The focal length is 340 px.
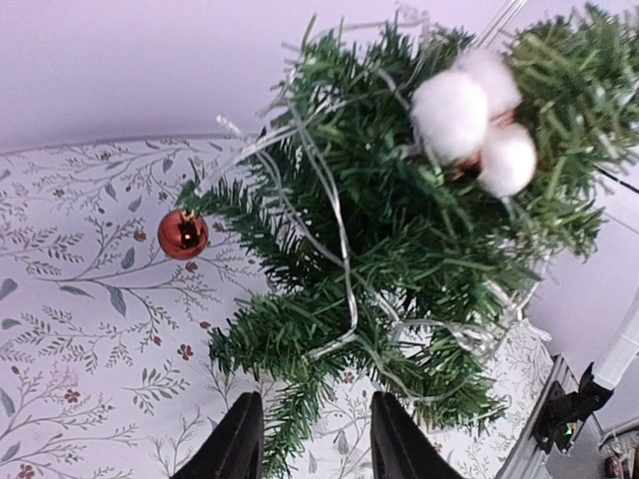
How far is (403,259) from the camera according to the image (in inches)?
5.24

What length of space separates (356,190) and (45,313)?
32.8 cm

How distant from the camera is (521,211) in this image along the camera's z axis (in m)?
0.12

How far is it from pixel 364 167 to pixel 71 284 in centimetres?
33.2

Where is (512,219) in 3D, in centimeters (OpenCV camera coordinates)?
(7.9, -0.6, 12.2)

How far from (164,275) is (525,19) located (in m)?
0.93

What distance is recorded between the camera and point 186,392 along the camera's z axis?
295 mm

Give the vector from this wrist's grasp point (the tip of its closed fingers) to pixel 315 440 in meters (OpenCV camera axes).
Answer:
(-0.002, 0.172, 0.231)

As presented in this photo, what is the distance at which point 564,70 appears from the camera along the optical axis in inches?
3.56

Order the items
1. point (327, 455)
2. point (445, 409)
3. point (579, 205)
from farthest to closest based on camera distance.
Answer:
point (327, 455)
point (445, 409)
point (579, 205)

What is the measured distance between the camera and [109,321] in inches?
11.68

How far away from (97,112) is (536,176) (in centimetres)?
51.8

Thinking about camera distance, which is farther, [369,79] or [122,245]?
[122,245]

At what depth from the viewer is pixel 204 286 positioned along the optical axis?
378 mm

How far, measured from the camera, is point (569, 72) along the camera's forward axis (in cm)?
9.0

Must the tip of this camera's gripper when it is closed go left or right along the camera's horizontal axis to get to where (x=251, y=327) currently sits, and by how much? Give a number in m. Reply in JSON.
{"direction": "left", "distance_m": 0.031}

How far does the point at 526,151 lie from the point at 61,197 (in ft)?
1.51

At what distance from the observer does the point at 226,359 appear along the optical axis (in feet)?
0.52

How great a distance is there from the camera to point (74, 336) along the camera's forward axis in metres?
0.27

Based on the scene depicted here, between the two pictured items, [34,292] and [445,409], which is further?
[34,292]

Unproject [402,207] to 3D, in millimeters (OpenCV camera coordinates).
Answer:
(36, -12, 141)

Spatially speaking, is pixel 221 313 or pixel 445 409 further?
pixel 221 313

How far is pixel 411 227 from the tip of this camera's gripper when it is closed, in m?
0.08

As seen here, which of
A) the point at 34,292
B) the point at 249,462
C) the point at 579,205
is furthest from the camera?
the point at 34,292

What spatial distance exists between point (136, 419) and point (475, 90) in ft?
1.15

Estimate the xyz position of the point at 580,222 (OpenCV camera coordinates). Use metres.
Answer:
(0.137, -0.007, 0.140)

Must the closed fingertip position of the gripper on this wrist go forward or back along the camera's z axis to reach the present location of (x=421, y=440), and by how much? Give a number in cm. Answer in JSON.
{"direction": "back", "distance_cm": 2.8}
